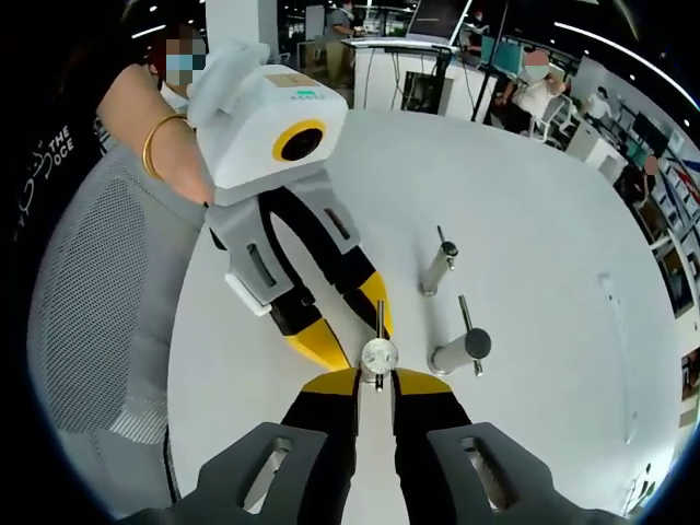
How far apart, point to point, are pixel x=439, y=311 and pixel x=270, y=294 (centimeters)? Round it.
14 centimeters.

From where this photo was taken, how far away is pixel x=439, y=311 (centimeters)? Round it.
20 centimeters.

For this image, determine the depth of pixel x=411, y=377. [centimeters] Round it.
10 centimeters.

Depth of pixel x=231, y=394 from the viewer (centimeters)? Round it.
15 centimeters.

Which of these is closer to the viewer: pixel x=228, y=336 or pixel x=270, y=294?
Pixel x=270, y=294.

What's the camera's distance to pixel x=387, y=349 (centimeters)? Round it.
12 centimeters.

Looking at this photo, what's the depth of pixel x=470, y=253 (centimeters)? Round it.
23 centimeters.

